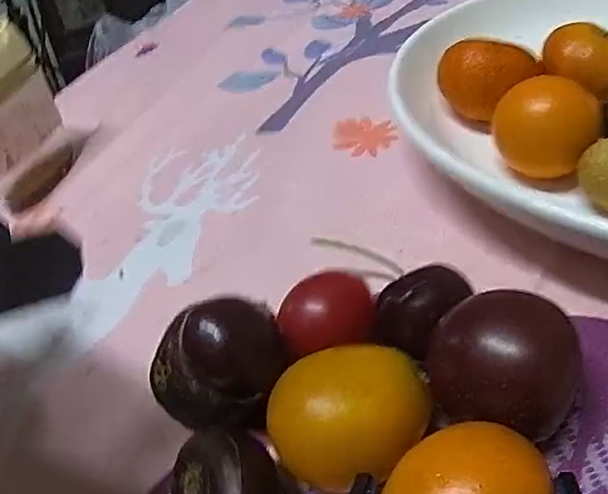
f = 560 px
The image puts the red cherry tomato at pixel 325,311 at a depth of 157 millimetres.
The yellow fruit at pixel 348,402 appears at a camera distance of 124 millimetres.
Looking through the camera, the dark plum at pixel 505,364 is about 114 millimetres away.
